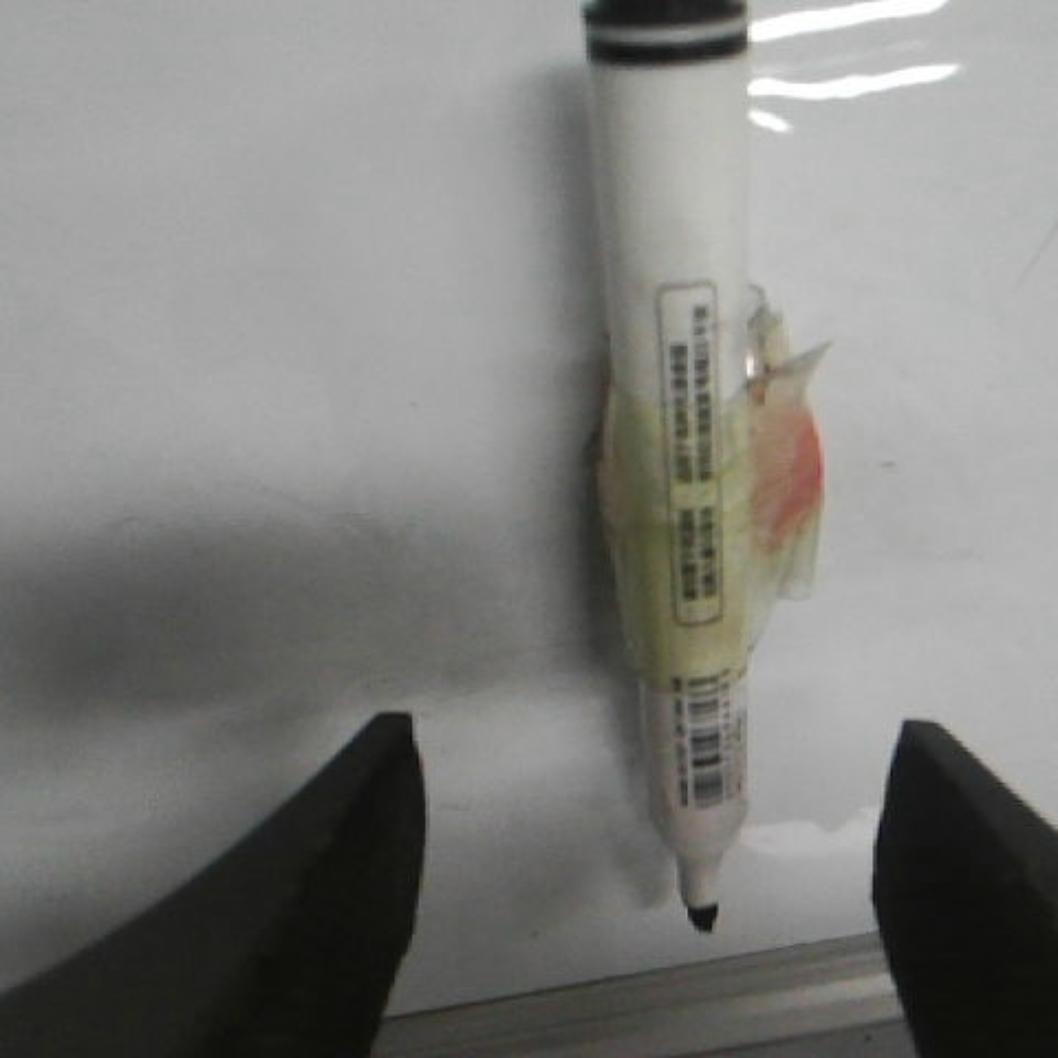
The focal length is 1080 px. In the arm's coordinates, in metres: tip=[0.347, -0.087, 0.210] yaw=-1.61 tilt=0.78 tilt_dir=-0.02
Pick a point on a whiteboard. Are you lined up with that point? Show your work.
Whiteboard: at (278, 369)
Spot straight below the gripper: (648, 828)
Offset right in the image ≈ -0.046 m
Offset up in the image ≈ 0.048 m
Image right, in the arm's axes = (cos(yaw), sin(yaw)) = (cos(-1.61), sin(-1.61)) = (-0.039, -0.999)
Image up, in the arm's axes = (-sin(yaw), cos(yaw)) = (0.999, -0.039)
Move = offset right · image right + offset up · image up = -0.046 · (-0.039, -0.999) + 0.048 · (0.999, -0.039) = (0.050, 0.044) m
Goal = tip + move = (0.347, -0.087) + (0.050, 0.044) = (0.397, -0.043) m
Distance to move = √(0.050² + 0.044²) = 0.067 m
Lined up (within 0.02 m)? 0.067 ≥ 0.02, so no
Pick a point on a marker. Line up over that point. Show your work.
Marker: at (664, 56)
Spot straight below the gripper: (648, 828)
Offset right in the image ≈ 0.000 m
Offset up in the image ≈ 0.056 m
Image right, in the arm's axes = (cos(yaw), sin(yaw)) = (cos(-1.61), sin(-1.61)) = (-0.039, -0.999)
Image up, in the arm's axes = (-sin(yaw), cos(yaw)) = (0.999, -0.039)
Move = offset right · image right + offset up · image up = 0.000 · (-0.039, -0.999) + 0.056 · (0.999, -0.039) = (0.056, -0.002) m
Goal = tip + move = (0.347, -0.087) + (0.056, -0.002) = (0.403, -0.089) m
Distance to move = √(0.056² + (-0.002)²) = 0.056 m
Lined up before the move (within 0.02 m)? 0.056 ≥ 0.02, so no
